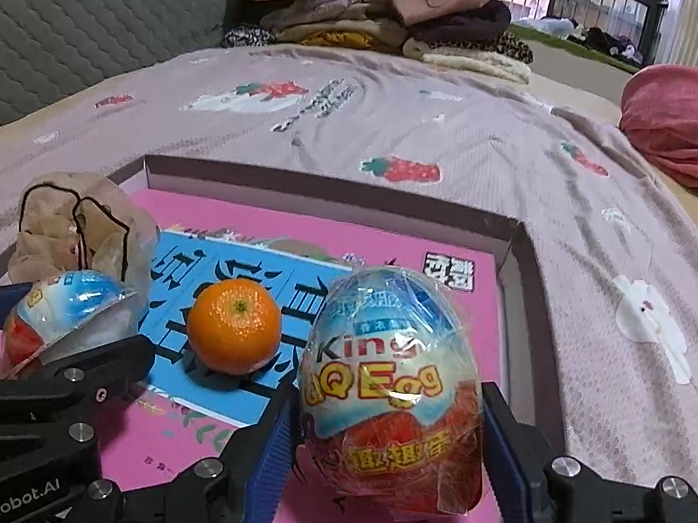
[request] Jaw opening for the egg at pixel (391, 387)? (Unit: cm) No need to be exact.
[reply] roughly 5 centimetres
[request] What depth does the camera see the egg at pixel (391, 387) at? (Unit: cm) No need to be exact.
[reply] It's about 9 centimetres away.
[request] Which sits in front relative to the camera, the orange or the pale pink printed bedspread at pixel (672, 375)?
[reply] Looks like the orange.
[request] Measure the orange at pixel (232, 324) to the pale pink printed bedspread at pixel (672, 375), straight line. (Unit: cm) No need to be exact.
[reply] 22 centimetres or so.
